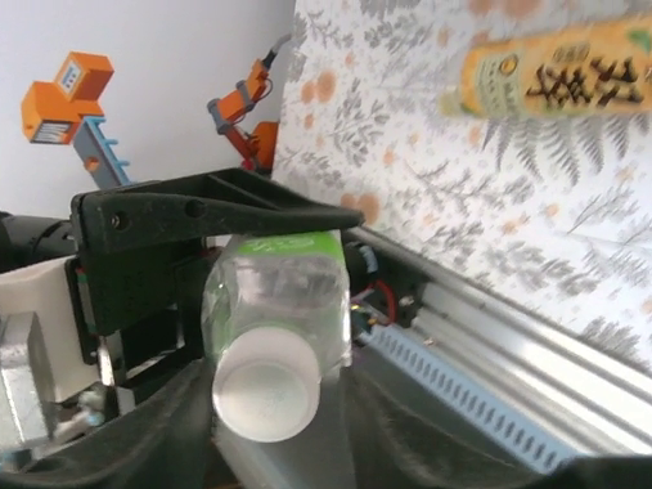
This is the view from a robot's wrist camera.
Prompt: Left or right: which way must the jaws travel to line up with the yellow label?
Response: Right

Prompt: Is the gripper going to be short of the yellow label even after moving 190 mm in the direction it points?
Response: Yes

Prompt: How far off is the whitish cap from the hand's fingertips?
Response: 7 mm

